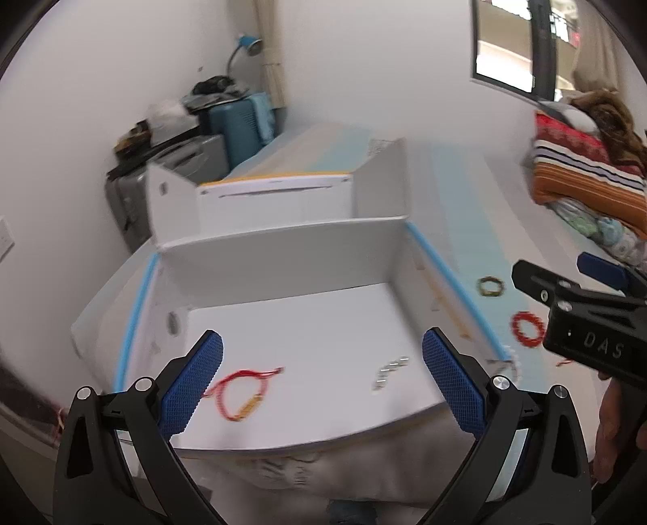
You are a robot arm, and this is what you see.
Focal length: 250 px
depth to the point at (399, 401) - 9.6 inches.
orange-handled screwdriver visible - No.
